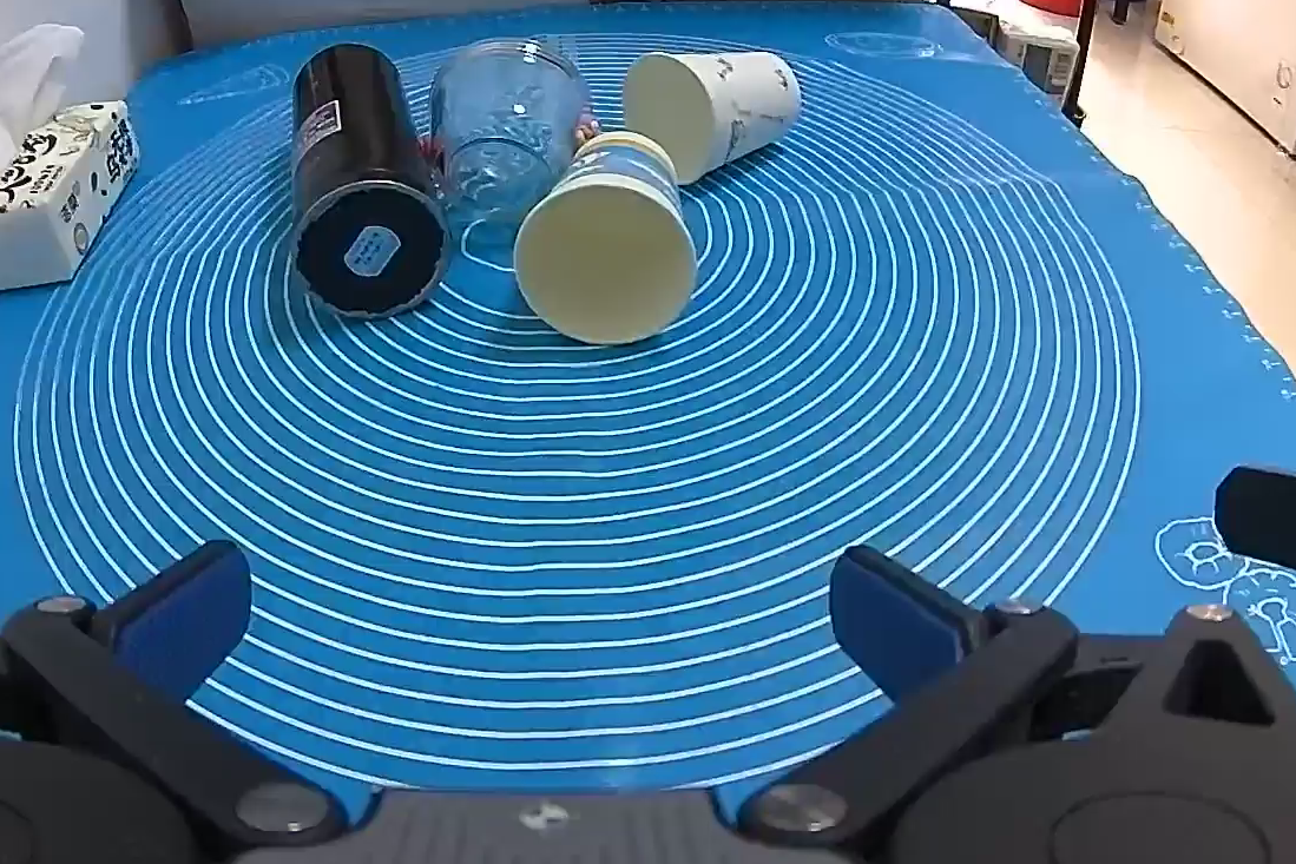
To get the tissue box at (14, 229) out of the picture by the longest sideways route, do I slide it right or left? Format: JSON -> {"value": "right"}
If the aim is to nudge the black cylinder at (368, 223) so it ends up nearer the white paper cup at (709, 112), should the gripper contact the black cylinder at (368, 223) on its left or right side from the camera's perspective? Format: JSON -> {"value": "left"}
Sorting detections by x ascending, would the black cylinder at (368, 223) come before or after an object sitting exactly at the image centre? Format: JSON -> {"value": "before"}
